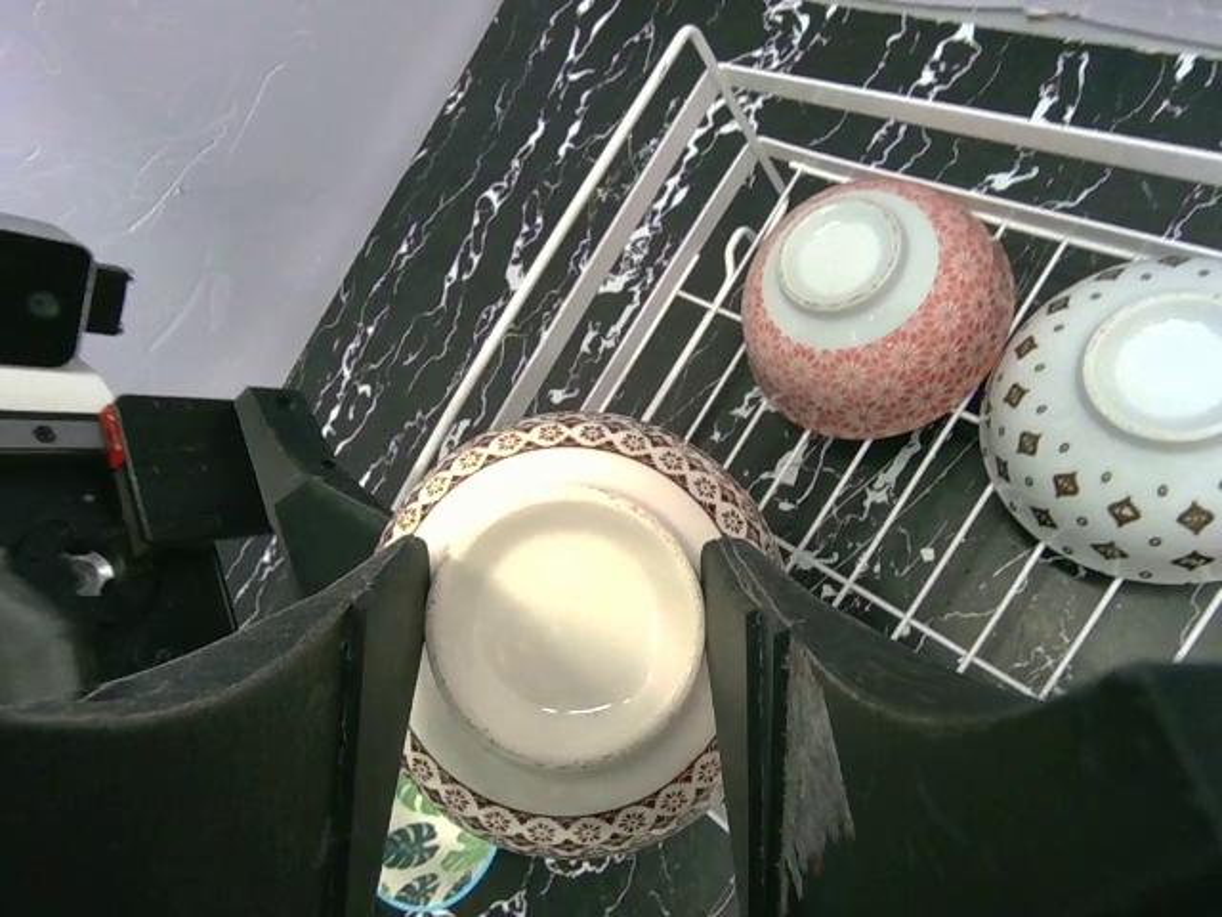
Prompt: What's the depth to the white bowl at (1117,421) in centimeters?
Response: ~22.8 cm.

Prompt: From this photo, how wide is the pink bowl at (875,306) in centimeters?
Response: ~10.6 cm.

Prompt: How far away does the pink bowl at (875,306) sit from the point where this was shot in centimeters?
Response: ~28.4 cm.

